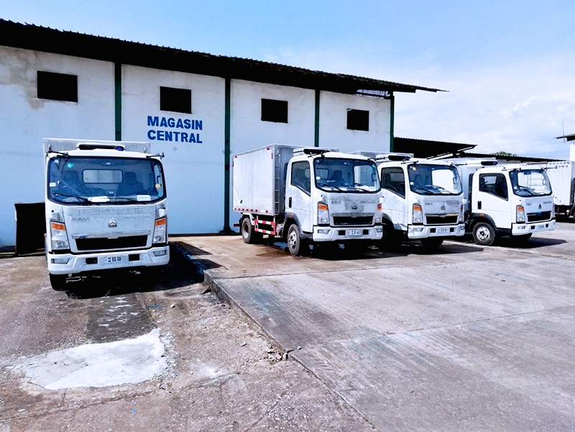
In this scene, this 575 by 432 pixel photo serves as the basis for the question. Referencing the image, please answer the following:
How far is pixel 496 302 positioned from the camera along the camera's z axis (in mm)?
6008

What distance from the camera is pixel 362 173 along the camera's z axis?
9812 mm

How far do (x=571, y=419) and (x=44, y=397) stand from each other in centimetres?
412

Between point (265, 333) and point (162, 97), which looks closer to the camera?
point (265, 333)

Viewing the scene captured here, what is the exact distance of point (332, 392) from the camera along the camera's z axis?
336 centimetres

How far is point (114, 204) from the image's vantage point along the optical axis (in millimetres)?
6602

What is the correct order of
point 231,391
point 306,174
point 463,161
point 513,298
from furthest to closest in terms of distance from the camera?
1. point 463,161
2. point 306,174
3. point 513,298
4. point 231,391

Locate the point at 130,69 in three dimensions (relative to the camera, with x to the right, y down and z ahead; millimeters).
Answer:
(-5503, -5125, 14305)

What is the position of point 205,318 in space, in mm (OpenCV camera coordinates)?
(-1098, 1378, 5492)

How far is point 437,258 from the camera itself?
990 centimetres

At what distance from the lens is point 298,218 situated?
9.64 metres

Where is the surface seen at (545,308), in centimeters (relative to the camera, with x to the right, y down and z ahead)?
(362, 129, 572)

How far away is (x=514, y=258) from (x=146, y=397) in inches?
364

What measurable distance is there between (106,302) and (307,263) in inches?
169

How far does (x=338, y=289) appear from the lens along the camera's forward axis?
6641 mm

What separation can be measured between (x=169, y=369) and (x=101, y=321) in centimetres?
197

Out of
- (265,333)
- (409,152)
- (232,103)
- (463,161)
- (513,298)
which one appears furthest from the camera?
(409,152)

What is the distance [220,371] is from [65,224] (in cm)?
393

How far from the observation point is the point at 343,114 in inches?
713

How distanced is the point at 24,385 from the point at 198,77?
13.6m

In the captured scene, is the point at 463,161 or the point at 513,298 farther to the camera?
the point at 463,161

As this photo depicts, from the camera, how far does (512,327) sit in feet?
16.1
